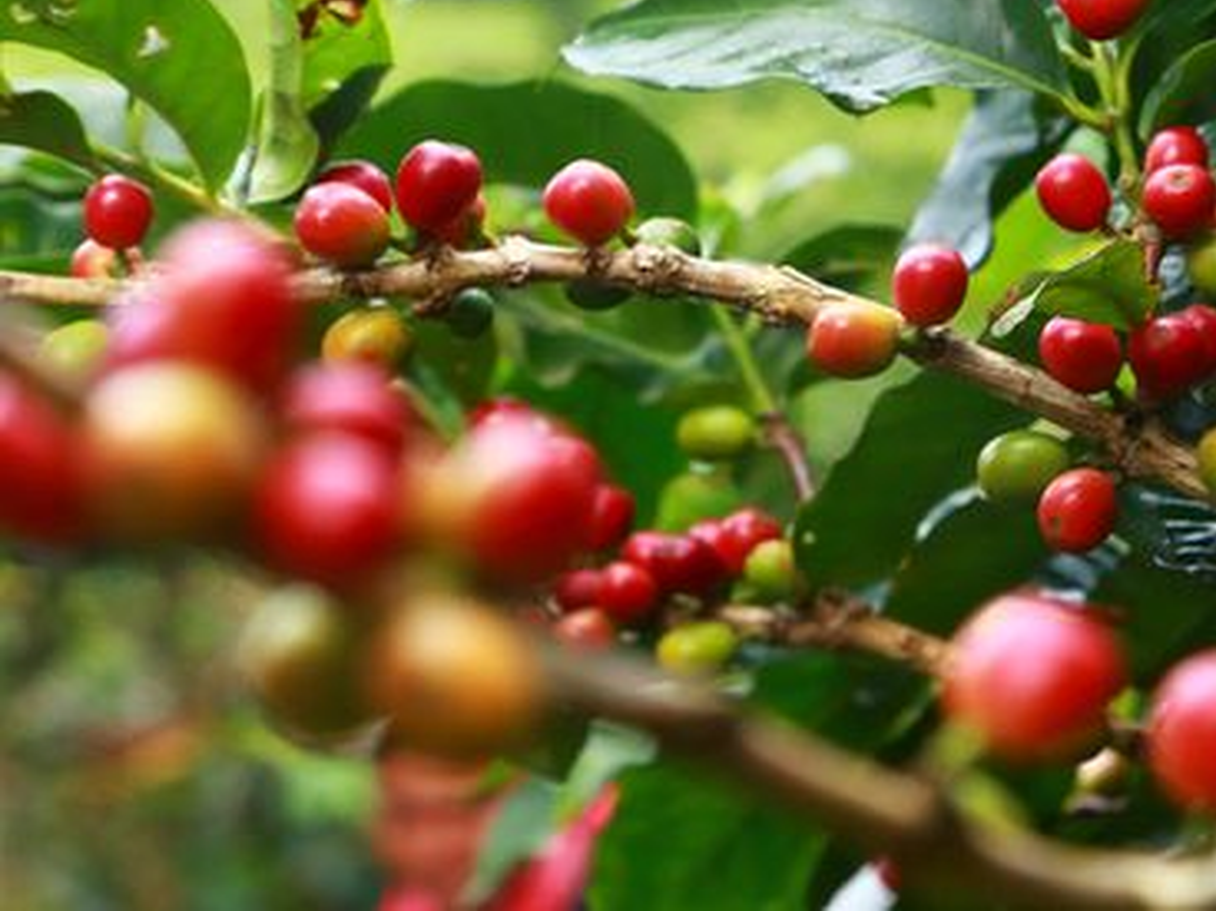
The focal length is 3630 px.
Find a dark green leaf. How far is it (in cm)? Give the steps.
Location: (836, 21)
Edge pixels: (564, 54), (1035, 8)
Apparent size = sqrt((1035 - 564)^2 + (54 - 8)^2) = 473 px
Physical size: about 7.4 cm
Distance from the camera = focal length * physical size / apparent size = 3630 * 7.4 / 473 = 56.8 cm
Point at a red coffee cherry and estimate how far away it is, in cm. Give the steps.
Location: (1032, 677)
Edge pixels: (942, 684), (1124, 674)
Apparent size = sqrt((1124 - 942)^2 + (684 - 674)^2) = 182 px
Physical size: about 1.6 cm
Distance from the camera = focal length * physical size / apparent size = 3630 * 1.6 / 182 = 31.9 cm
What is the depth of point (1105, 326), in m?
0.508
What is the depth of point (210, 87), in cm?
55.6
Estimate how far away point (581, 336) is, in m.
0.666
